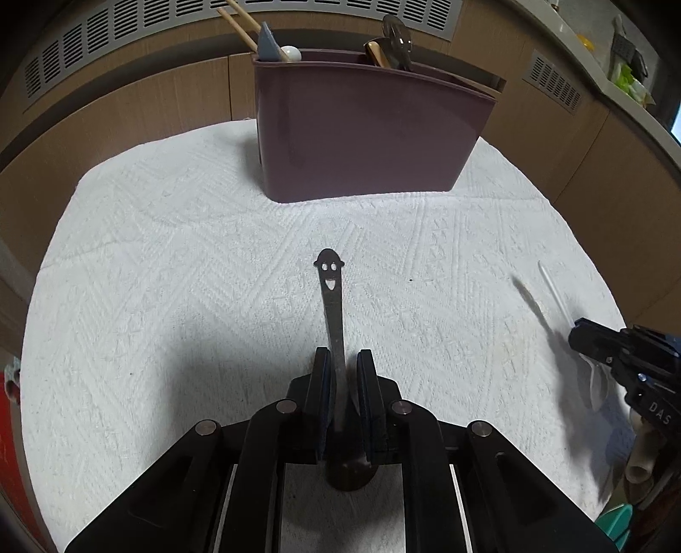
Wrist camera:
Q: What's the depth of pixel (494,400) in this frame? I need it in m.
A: Depth: 0.124 m.
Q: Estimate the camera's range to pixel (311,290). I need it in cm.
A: I'd estimate 14.8 cm.
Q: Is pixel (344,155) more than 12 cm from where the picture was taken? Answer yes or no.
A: Yes
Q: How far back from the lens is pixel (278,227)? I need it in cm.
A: Close to 16.9 cm.
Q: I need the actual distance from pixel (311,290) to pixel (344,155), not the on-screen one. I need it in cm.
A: I get 9.5 cm.
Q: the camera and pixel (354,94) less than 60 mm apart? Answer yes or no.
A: No
